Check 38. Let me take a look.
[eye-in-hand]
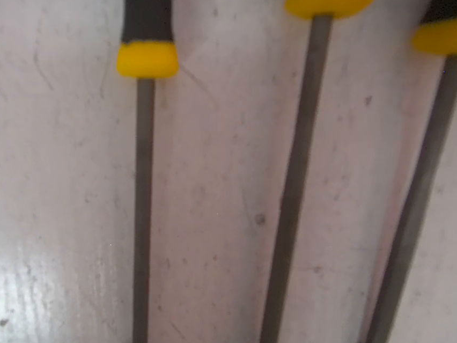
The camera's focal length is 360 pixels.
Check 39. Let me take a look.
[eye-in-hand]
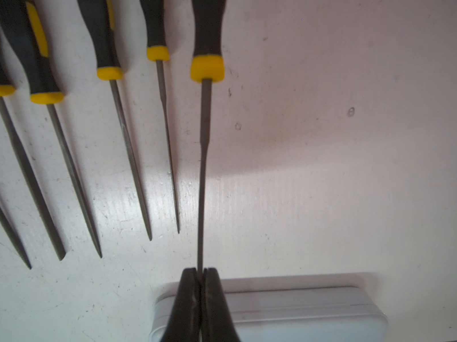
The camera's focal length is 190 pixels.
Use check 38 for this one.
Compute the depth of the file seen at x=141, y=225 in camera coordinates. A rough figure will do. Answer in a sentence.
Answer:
In camera coordinates, the file seen at x=141, y=225 has a depth of 9 cm.
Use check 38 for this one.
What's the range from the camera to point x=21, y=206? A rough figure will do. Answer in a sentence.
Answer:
The depth at point x=21, y=206 is 8 cm.
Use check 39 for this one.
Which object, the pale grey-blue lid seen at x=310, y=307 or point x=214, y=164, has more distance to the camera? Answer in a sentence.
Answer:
When the pale grey-blue lid seen at x=310, y=307 and point x=214, y=164 are compared by camera distance, the farther is the pale grey-blue lid seen at x=310, y=307.
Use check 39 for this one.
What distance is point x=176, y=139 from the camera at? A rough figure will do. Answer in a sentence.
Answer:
The depth at point x=176, y=139 is 13 cm.
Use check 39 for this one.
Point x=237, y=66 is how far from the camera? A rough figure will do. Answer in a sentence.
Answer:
The camera sees point x=237, y=66 at a depth of 12 cm.
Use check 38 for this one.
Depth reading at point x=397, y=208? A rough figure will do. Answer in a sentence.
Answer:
Point x=397, y=208 sits 10 cm from the camera.
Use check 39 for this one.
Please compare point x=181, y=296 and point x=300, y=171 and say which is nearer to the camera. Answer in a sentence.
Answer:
Weighing point x=181, y=296 against point x=300, y=171 for camera distance, the nearer is point x=181, y=296.
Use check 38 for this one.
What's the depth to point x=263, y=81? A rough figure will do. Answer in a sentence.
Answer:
Measured from the camera, point x=263, y=81 is 9 cm away.
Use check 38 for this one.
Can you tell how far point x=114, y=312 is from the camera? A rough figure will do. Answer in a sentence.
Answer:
Point x=114, y=312 is at a depth of 9 cm.
